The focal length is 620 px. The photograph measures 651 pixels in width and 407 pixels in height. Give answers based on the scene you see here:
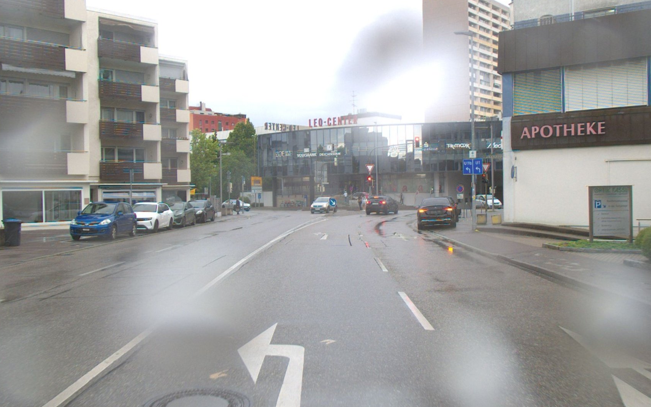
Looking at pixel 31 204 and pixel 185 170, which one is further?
pixel 185 170

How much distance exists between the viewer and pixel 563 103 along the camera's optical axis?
29095 millimetres

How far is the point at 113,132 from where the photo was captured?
4449 centimetres

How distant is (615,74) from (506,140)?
18.2 ft

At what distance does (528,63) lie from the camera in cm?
2959

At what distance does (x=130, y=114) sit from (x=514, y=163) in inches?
1197

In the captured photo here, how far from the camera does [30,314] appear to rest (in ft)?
28.0

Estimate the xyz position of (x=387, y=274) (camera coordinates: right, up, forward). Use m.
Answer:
(1.26, -1.37, 12.68)

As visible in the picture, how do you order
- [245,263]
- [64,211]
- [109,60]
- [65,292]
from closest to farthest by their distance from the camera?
[65,292], [245,263], [64,211], [109,60]

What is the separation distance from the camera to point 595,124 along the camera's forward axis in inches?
1101

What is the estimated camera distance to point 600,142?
2805 cm

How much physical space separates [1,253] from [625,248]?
18.7 m

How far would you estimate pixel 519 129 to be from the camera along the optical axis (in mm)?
29852

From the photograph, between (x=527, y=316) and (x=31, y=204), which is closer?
(x=527, y=316)

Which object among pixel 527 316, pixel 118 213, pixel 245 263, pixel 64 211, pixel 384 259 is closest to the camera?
pixel 527 316

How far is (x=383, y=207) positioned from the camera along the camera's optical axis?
159 feet

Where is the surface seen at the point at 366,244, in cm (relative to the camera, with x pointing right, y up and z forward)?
(137, -130, 2084)

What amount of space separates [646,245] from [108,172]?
1530 inches

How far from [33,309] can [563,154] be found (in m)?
25.6

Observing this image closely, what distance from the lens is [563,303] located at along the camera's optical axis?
9.33m

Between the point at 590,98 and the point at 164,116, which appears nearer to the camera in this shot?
the point at 590,98

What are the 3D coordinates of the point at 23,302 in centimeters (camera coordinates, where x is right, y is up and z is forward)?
(-479, -149, 987)

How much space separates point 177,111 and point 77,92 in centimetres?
2355
